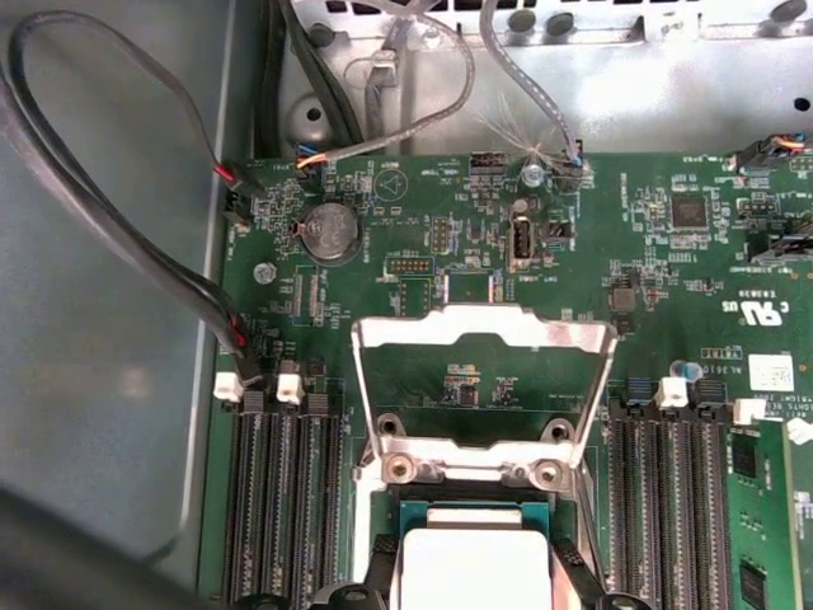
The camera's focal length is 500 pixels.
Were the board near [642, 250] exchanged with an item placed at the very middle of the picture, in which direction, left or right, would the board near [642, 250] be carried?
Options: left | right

left

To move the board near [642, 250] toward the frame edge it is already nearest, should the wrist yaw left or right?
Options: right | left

left

